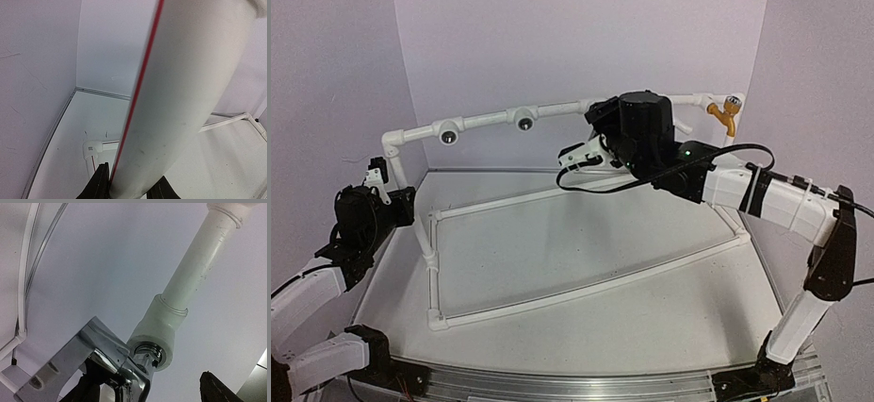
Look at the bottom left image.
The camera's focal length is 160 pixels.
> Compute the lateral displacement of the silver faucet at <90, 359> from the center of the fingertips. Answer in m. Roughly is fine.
Left 0.03 meters.
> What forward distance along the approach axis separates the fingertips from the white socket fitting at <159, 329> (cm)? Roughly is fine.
5 centimeters.
